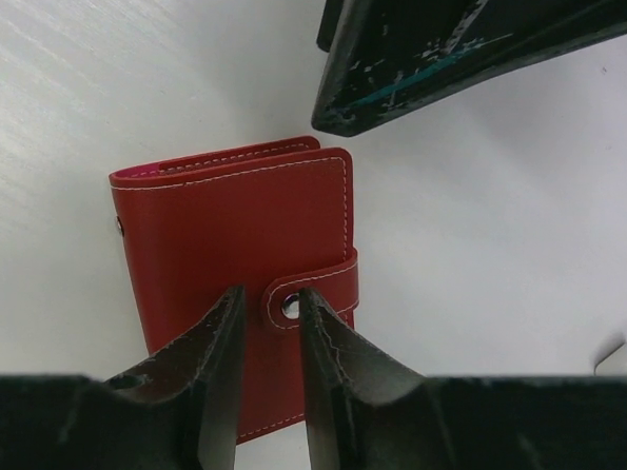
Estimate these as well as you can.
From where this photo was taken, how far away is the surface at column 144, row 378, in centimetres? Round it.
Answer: 7 centimetres
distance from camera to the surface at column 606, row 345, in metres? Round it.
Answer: 0.29 metres
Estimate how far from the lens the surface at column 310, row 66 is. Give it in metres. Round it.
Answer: 0.16 metres
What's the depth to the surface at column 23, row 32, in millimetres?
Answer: 120 millimetres
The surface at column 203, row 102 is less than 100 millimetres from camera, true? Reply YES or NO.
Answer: NO
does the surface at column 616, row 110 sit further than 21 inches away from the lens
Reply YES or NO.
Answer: NO
